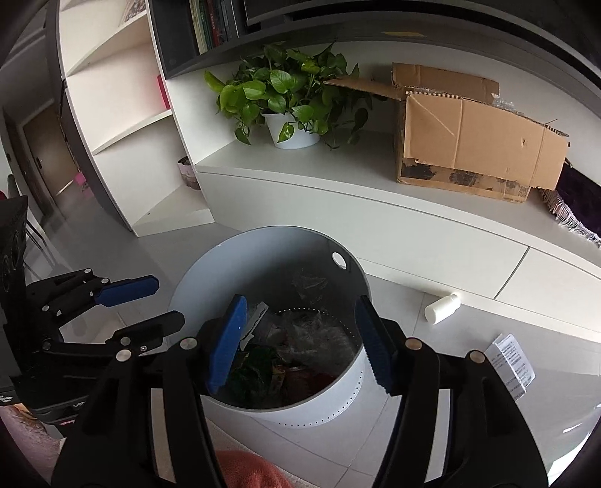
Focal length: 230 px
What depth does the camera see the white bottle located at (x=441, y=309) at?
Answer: roughly 40.3 cm
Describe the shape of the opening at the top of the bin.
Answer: The opening at the top of the bin is round.
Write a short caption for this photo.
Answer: Robot grippers over an open bin
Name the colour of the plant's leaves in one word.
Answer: Green
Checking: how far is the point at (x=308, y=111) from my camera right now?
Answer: roughly 39.2 cm
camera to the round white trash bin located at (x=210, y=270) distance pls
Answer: roughly 29.0 cm
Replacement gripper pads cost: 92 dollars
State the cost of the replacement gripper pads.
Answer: 92 dollars
